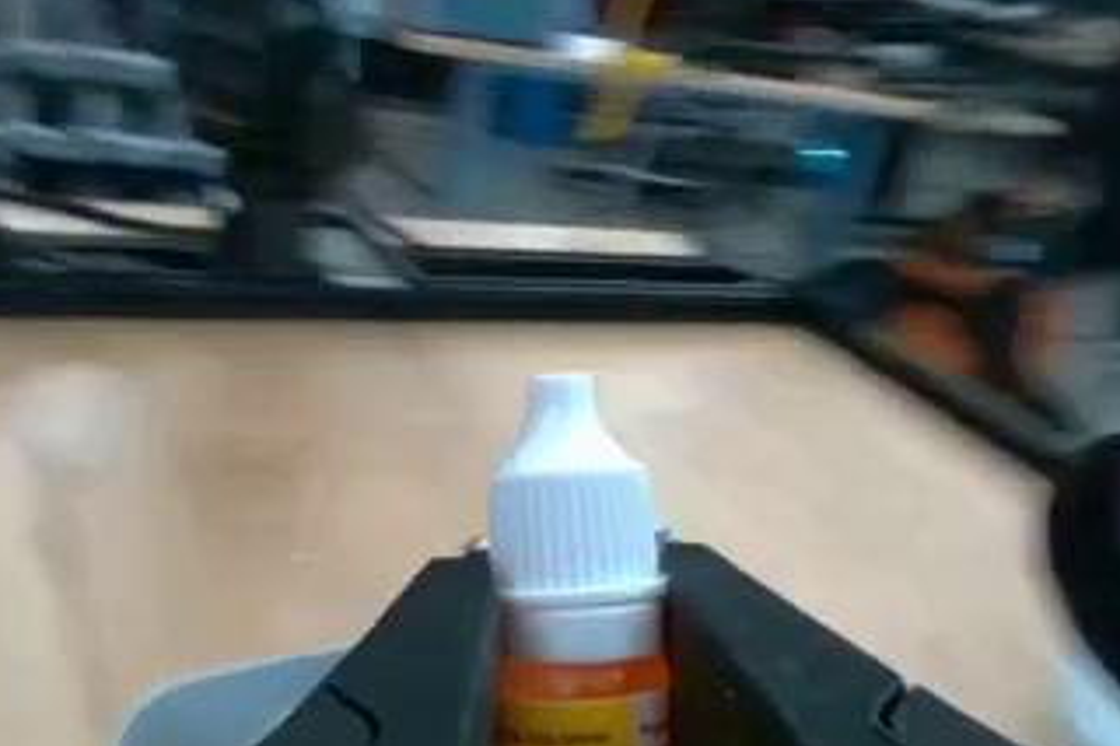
The white cap @ (572,488) measures 15 mm across.
